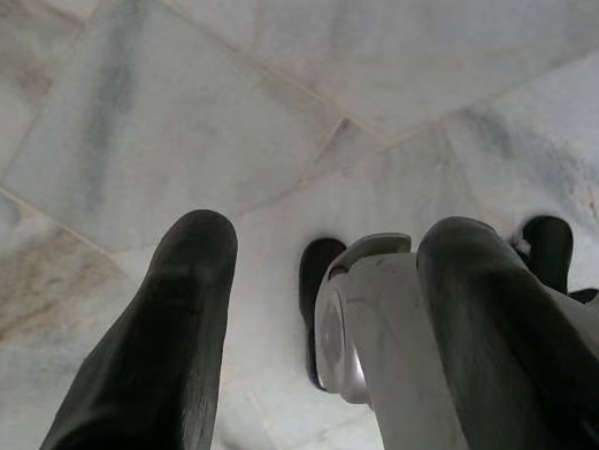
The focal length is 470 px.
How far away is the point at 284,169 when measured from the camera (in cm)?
61.9

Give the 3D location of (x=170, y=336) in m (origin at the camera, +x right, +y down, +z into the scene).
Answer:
(-0.018, 0.015, 0.064)

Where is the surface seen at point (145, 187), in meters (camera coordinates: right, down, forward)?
(-0.204, -0.051, 0.618)

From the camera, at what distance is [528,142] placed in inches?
24.71

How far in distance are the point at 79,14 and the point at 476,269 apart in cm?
67.4

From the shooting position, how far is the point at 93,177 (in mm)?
616

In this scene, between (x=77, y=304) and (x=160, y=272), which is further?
(x=77, y=304)

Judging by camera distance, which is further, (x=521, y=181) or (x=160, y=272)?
(x=521, y=181)

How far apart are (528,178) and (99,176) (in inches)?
22.59

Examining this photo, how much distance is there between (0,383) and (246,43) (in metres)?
0.57

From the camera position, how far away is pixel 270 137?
0.62 meters

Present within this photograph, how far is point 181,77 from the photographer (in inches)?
23.97

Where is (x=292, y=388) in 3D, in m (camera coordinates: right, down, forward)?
(-0.010, 0.223, 0.641)

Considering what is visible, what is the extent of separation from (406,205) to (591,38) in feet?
1.08

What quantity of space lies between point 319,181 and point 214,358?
1.778 ft

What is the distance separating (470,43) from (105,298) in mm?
596

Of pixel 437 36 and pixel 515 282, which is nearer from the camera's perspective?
pixel 515 282

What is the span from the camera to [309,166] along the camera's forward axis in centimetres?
62.0

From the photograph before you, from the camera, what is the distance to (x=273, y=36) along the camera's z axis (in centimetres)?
60.8

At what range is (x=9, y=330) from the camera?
2.068 feet

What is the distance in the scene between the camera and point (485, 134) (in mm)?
625
